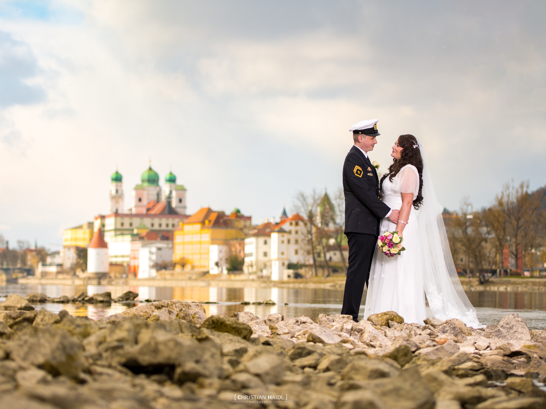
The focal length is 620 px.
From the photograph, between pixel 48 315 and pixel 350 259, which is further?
pixel 350 259

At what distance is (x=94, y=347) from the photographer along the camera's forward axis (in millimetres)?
3650

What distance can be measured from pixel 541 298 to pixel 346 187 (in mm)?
18072

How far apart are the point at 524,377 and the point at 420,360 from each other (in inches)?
29.0

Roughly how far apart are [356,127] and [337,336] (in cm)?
264

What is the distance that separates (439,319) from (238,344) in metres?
3.29

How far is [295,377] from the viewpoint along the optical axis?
343 centimetres

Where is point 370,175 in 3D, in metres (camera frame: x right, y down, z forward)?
(1.08, -0.32, 6.89)

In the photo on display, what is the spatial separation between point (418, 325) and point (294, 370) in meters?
2.86

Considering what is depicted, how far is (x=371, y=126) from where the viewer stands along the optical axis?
6.99 m

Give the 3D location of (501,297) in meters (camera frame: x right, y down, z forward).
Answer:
(8.52, 3.48, 23.25)

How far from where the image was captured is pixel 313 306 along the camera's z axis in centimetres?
1360

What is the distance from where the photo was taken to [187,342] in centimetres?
351

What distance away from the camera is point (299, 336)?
18.4 feet

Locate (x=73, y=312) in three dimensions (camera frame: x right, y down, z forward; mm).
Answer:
(-3403, 1854, 10505)

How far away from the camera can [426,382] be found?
3.44 metres

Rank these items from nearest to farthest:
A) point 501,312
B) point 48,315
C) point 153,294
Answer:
point 48,315 → point 501,312 → point 153,294

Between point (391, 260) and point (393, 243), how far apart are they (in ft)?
1.02

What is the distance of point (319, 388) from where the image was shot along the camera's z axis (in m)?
3.29

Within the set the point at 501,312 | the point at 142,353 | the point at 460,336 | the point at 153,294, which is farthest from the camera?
the point at 153,294

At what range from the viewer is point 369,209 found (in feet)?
22.7

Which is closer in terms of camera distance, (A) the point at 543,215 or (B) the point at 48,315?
(B) the point at 48,315

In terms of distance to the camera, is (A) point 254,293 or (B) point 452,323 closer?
(B) point 452,323
